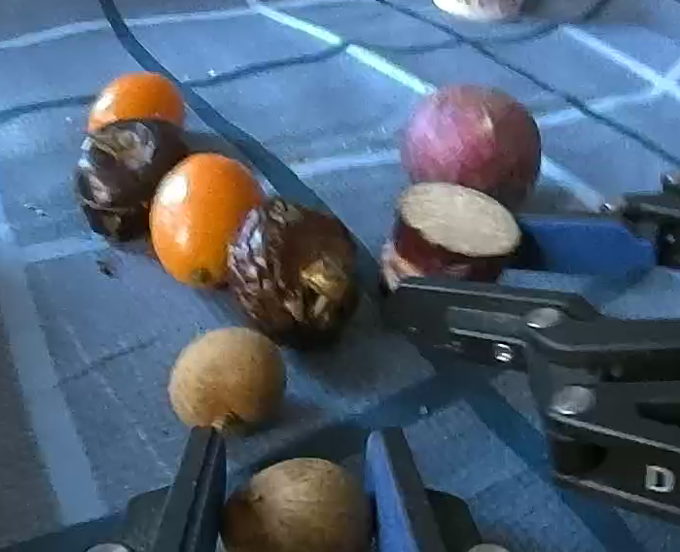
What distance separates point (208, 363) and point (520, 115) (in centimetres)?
13.5

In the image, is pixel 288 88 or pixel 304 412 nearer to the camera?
pixel 304 412

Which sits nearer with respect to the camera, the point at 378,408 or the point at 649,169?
the point at 378,408

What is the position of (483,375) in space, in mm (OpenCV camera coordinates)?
(41, 28, 163)

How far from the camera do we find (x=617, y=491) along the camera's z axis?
8.5 cm

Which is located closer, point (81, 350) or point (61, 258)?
point (81, 350)

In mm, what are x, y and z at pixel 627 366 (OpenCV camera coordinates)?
(54, 17, 102)

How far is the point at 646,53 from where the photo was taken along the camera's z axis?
1.255 ft

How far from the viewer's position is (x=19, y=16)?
31.7 cm

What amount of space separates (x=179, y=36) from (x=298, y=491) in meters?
0.31

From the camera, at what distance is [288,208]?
0.519 ft

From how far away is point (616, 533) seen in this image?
0.13 metres

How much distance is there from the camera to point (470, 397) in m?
0.16

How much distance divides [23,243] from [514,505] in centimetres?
16.9

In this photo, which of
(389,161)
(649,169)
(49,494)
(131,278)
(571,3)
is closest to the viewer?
(49,494)

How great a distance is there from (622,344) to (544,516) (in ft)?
0.17

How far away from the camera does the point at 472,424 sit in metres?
0.15

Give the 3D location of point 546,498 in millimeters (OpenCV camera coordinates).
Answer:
(51, 53, 133)

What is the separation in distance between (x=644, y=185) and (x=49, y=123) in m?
0.28

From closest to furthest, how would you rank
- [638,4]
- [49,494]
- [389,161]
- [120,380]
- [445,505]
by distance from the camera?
1. [445,505]
2. [49,494]
3. [120,380]
4. [389,161]
5. [638,4]

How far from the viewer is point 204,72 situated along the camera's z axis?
0.977 feet

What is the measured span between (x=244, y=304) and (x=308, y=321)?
0.055 ft

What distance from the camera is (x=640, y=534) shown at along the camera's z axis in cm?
12.6
